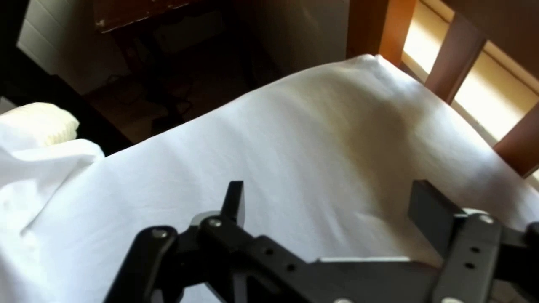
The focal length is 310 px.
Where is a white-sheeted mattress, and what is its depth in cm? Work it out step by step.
Location: (273, 168)
Edges: (51, 200), (490, 148)
Apparent size = sqrt((490 - 51)**2 + (200 - 148)**2) = 442 px
True size ~ 37.8 cm
Distance = focal length * true size / apparent size = 310 * 37.8 / 442 = 26.5 cm
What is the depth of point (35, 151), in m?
0.260
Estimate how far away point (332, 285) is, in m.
0.075
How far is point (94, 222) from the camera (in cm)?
26.4
